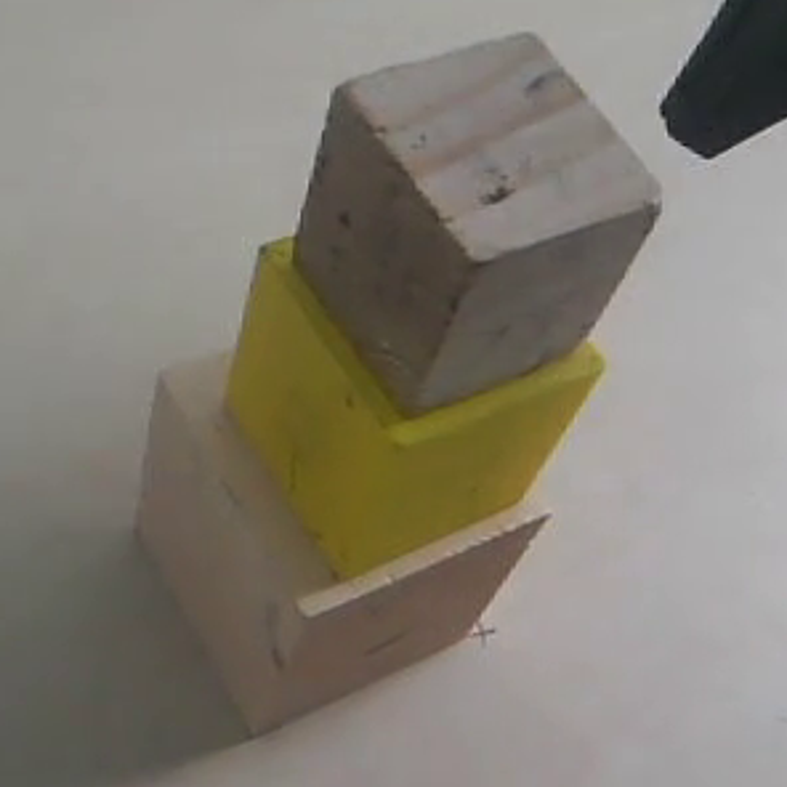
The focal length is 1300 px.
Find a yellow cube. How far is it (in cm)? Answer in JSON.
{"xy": [376, 479], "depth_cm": 28.7}
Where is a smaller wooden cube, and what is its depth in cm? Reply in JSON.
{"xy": [477, 208], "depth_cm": 24.3}
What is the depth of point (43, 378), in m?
0.431
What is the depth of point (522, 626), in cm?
42.8
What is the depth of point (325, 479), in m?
0.307
